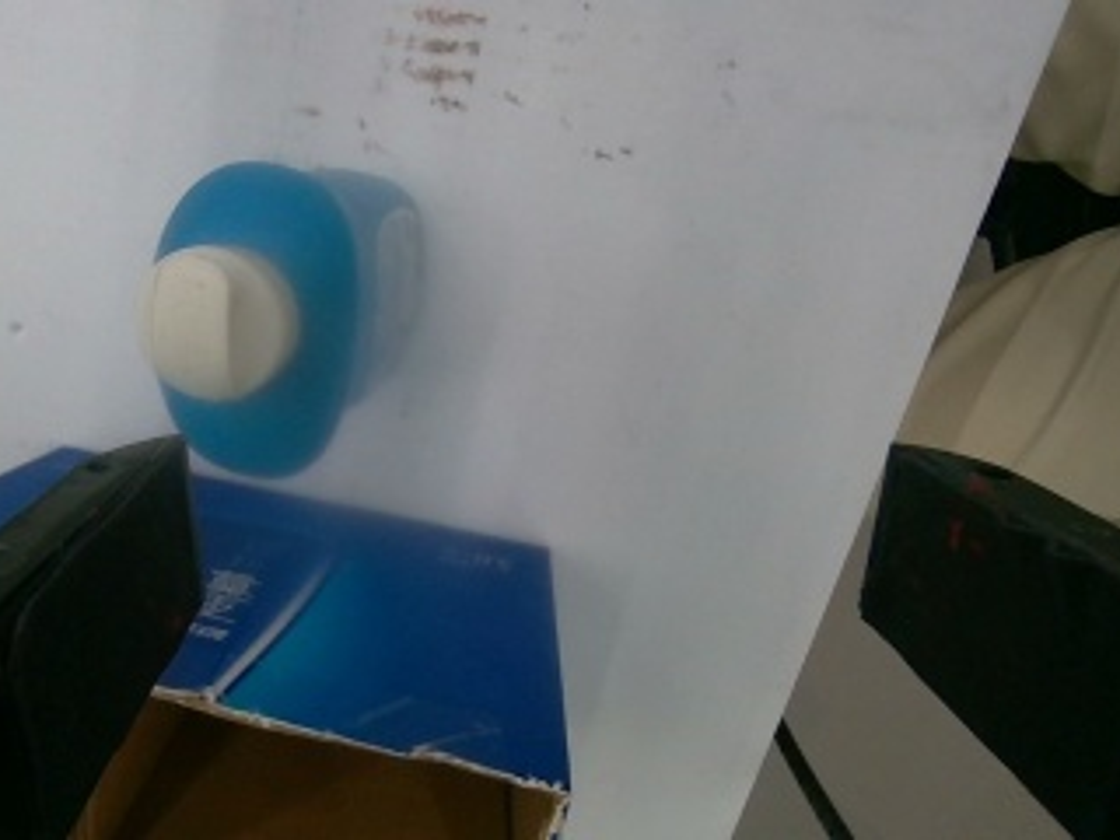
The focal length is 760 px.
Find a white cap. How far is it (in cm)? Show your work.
Location: (218, 313)
Endpoints: (141, 323), (295, 323)
Size in the image = 295 - 141 = 154 px
True size ≈ 3.2 cm
Distance = focal length × true size / size in the image = 760 × 3.2 / 154 = 15.8 cm
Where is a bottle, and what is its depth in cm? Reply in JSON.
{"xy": [285, 281], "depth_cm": 17.0}
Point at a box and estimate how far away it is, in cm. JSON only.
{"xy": [351, 715], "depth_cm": 22.6}
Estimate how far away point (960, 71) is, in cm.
31.2
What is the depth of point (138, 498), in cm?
8.2
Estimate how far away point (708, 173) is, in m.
0.326
